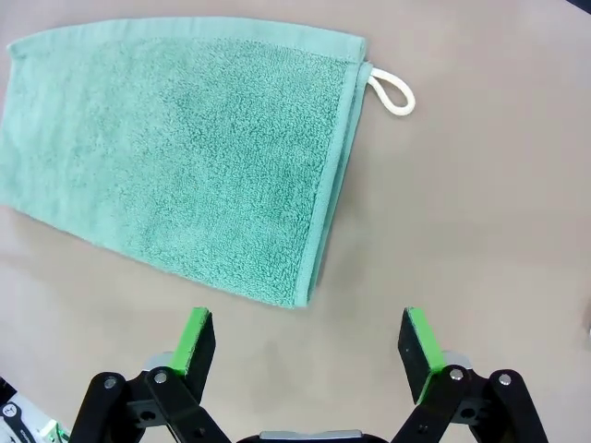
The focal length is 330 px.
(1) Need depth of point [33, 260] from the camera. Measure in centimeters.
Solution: 27.5 cm
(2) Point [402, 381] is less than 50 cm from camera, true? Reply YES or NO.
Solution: YES
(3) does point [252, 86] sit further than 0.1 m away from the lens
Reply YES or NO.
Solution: YES
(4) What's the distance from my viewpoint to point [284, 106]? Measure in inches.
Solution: 7.5 in
